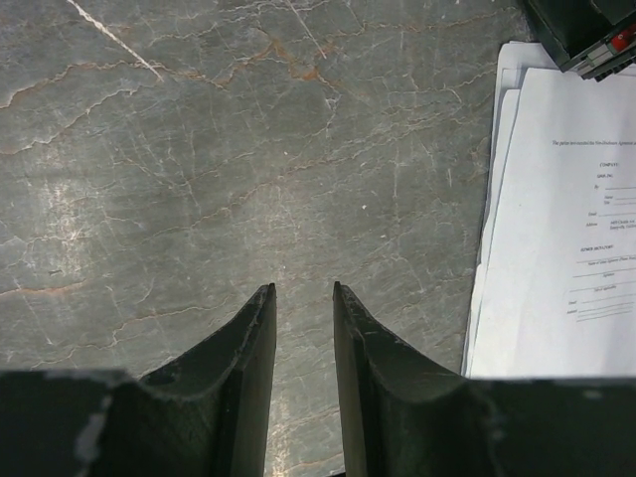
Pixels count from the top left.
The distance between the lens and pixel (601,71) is 25 centimeters.
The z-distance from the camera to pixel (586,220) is 35 centimeters.
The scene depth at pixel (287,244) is 27 centimeters.
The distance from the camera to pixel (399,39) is 25 centimeters.
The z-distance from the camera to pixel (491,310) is 34 centimeters.
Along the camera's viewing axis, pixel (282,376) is 29 centimeters out.
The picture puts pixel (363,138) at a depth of 26 centimeters.
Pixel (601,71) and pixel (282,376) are 27 centimeters apart.
